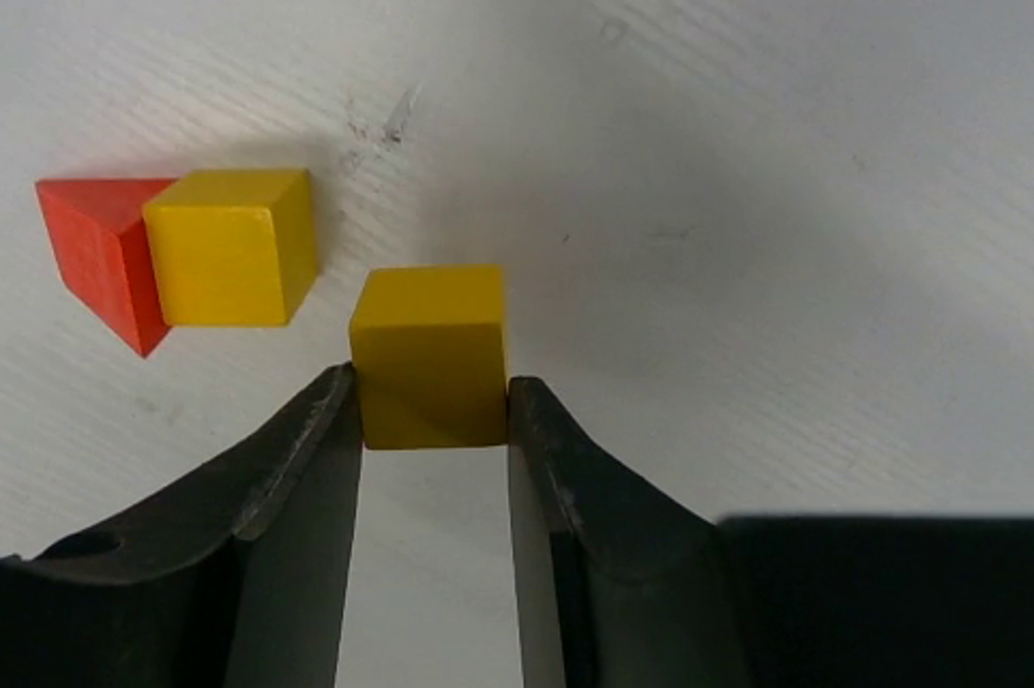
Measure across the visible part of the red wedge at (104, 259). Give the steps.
Real size ~ 3.0 cm
Edge pixels: (104, 178), (104, 322)
Size in pixels = 322 - 178 = 144 px
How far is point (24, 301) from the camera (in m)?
0.19
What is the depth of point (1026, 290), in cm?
17.3
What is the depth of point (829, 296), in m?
0.18
